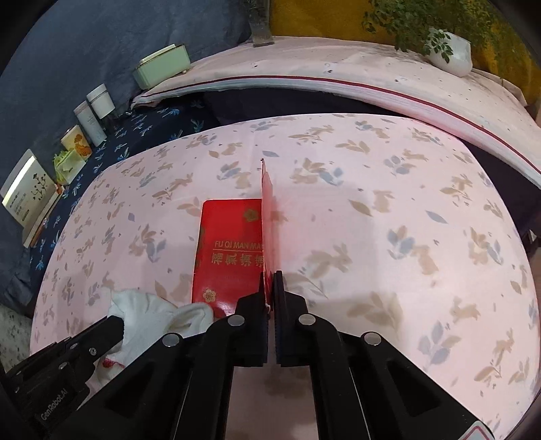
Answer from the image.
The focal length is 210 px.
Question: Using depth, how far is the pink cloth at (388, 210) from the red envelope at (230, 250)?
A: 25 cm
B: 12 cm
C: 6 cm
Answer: B

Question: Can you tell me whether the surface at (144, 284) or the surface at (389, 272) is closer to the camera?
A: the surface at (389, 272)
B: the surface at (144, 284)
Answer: A

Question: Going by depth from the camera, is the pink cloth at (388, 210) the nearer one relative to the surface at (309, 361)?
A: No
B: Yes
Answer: A

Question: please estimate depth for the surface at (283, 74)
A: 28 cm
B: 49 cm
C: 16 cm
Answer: A

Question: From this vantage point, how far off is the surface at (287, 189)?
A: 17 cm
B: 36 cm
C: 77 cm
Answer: A

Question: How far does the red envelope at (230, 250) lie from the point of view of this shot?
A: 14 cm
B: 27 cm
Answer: A

